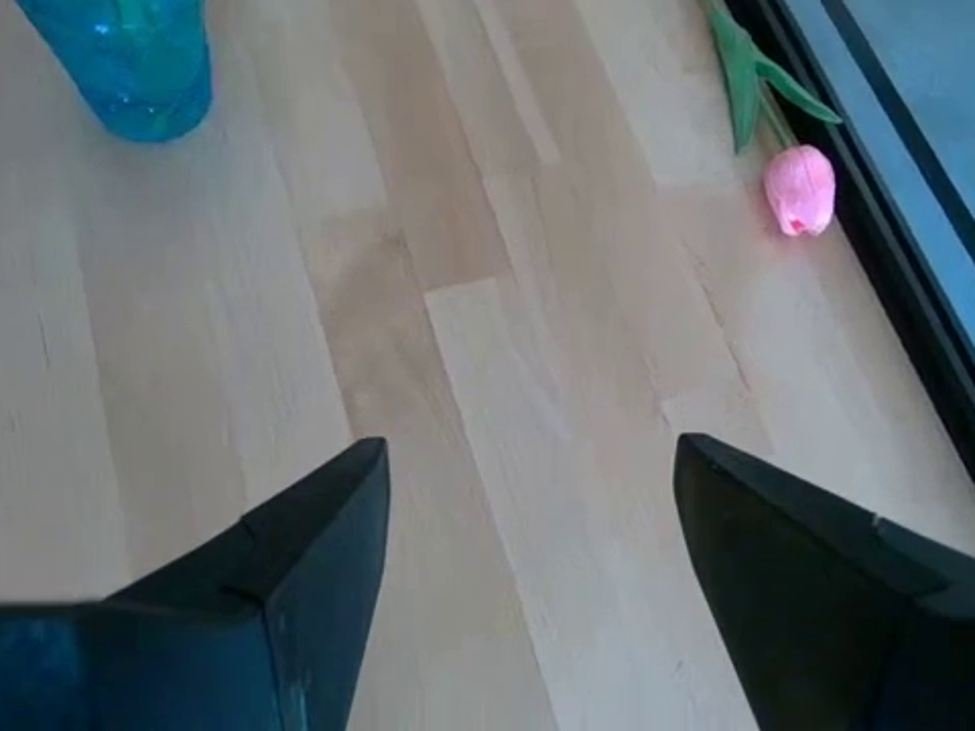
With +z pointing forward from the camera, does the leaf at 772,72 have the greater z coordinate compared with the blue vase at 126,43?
yes
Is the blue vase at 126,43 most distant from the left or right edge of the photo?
right
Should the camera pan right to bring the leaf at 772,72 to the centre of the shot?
yes
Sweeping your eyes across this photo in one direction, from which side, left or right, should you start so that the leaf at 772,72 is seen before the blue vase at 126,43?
right
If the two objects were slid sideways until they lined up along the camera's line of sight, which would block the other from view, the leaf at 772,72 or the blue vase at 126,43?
the blue vase
